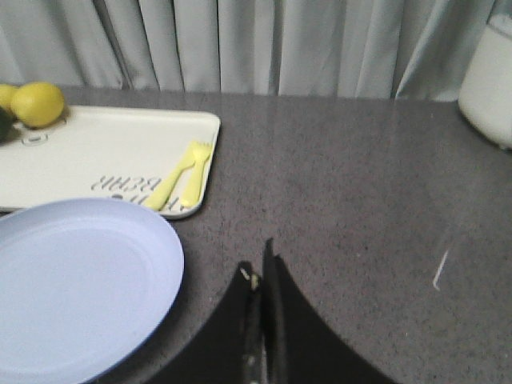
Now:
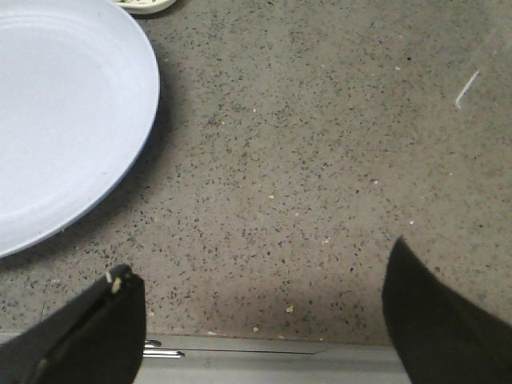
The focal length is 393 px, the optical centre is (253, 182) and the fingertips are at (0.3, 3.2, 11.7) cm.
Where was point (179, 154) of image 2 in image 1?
[193, 318]
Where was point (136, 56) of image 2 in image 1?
[167, 247]
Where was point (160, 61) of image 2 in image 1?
[183, 250]
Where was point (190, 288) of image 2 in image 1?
out of view
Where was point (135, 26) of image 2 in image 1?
[168, 226]
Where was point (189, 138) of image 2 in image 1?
[200, 306]
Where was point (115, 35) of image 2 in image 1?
[153, 233]
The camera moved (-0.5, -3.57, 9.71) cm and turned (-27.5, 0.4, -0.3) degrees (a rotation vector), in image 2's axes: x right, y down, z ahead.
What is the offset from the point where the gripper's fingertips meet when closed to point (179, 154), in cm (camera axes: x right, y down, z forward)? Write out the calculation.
Match in image 1: (193, 318)
Lens distortion: small
With the camera's turn undone = (193, 318) rotated by (27.5, -0.4, 0.3) degrees = (193, 124)
Shift in y = 124 − 154 = -30 px
Pixels from centre = 124 − 182 = -58 px
Depth = (focal length × move down − pixels from centre × move ahead) ÷ shift = (393 × (-3.57) − (-58) × 9.71) ÷ (-30) = (-1403.01 − (-563.18)) ÷ (-30) = -839.83 ÷ (-30) = 28.0 cm
Right of the camera = (x − centre x) × depth ÷ focal length = (179 − 253) × 28.0 ÷ 393 = -5.3 cm
Down from the camera = (y − centre y) × depth ÷ focal length = (154 − 182) × 28.0 ÷ 393 = -2.0 cm
From the fingertips = (right, down, depth) − fingertips = (-5.3, -2.0, 28.0) − (0.3, 3.2, 11.7) = (-5.6, -5.2, 16.3) cm
Between the fingers? no
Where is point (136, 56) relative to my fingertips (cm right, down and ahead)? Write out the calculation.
Match in image 1: (167, 247)
Lens distortion: small
With the camera's turn undone = (167, 247) rotated by (27.5, -0.4, 0.3) degrees = (161, 53)
Shift in x = 161 − 136 = 25 px
Pixels from centre = 161 − 253 = -92 px
Depth = (focal length × move right − pixels from centre × move ahead) ÷ shift = (393 × (-0.5) − (-92) × 9.71) ÷ 25 = (-196.5 − (-893.32)) ÷ 25 = 696.82 ÷ 25 = 27.9 cm
Right of the camera = (x − centre x) × depth ÷ focal length = (136 − 253) × 27.9 ÷ 393 = -8.3 cm
Down from the camera = (y − centre y) × depth ÷ focal length = (56 − 182) × 27.9 ÷ 393 = -8.9 cm
From the fingertips = (right, down, depth) − fingertips = (-8.3, -8.9, 27.9) − (0.3, 3.2, 11.7) = (-8.6, -12.1, 16.2) cm
Between the fingers? no
